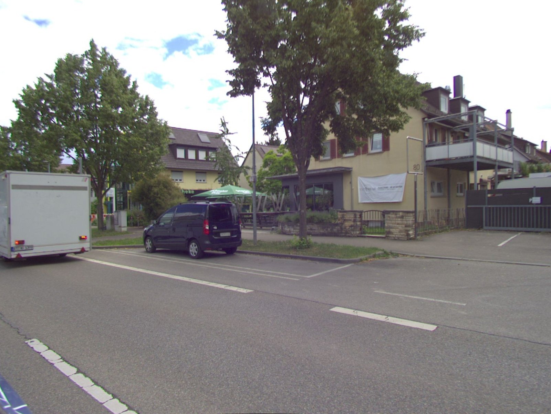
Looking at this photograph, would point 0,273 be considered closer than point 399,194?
Yes

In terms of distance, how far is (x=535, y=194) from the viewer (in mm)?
15296

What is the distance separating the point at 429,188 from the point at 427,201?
37.8 inches

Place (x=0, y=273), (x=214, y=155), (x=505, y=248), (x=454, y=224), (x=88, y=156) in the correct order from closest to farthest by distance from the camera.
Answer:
(x=0, y=273) → (x=505, y=248) → (x=454, y=224) → (x=88, y=156) → (x=214, y=155)

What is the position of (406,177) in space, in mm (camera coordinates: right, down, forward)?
(7793, -1699, 20677)

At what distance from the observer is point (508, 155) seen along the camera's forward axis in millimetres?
21914

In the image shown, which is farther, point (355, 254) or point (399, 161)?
point (399, 161)

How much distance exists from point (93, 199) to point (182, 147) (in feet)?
105

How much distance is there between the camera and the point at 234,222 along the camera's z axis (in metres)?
11.3

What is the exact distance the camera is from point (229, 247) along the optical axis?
11090 mm

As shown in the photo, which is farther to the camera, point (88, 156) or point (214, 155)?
point (214, 155)

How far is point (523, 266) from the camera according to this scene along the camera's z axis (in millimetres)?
8848

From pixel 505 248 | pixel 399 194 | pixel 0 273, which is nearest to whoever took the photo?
pixel 0 273

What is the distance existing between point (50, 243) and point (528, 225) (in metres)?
18.5

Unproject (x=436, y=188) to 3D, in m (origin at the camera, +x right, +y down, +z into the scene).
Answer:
(9.90, -1.09, 21.52)

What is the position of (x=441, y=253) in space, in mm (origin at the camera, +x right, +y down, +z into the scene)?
(5219, 1412, 10990)

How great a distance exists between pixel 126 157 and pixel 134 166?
3.49ft

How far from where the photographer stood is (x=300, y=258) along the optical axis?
10408 millimetres

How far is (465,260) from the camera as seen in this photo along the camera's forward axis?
9814mm

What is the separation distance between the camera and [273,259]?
10761mm

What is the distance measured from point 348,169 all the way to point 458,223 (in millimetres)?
8220

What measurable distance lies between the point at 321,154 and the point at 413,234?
15.6 feet

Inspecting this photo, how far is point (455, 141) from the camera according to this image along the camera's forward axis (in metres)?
23.0
